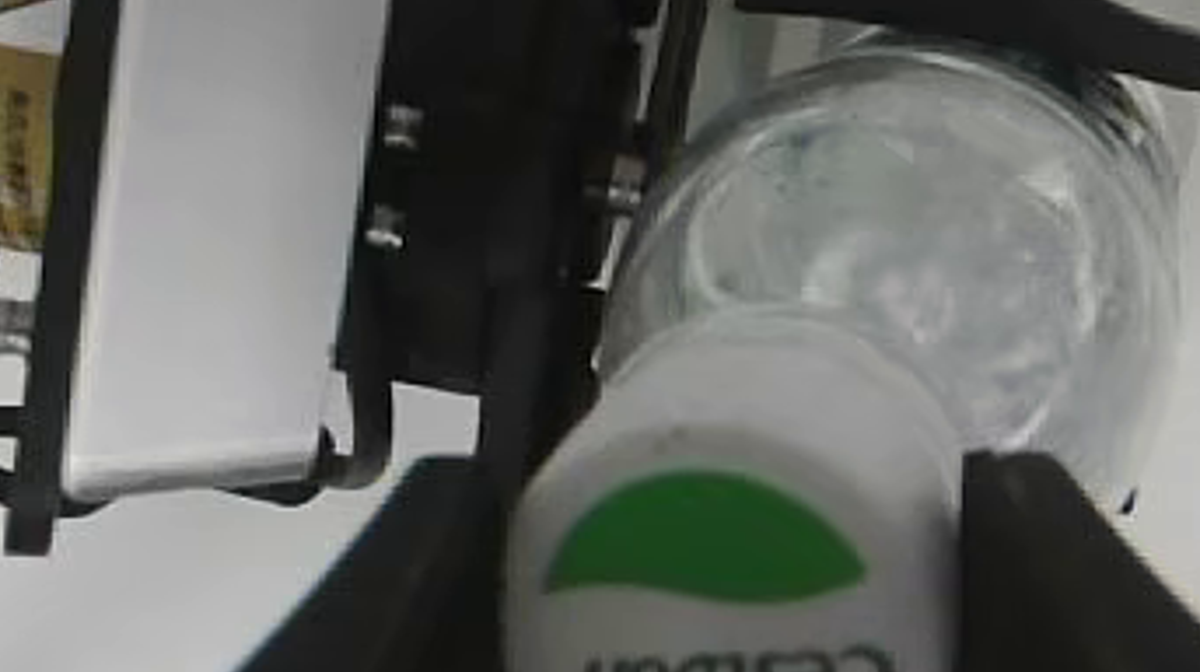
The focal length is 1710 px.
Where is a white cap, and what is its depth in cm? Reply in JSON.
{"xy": [732, 547], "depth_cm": 10.2}
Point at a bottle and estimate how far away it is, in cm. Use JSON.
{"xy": [904, 267], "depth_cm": 16.0}
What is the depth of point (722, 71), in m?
0.28
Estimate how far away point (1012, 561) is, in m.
0.10
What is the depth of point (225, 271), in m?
0.14
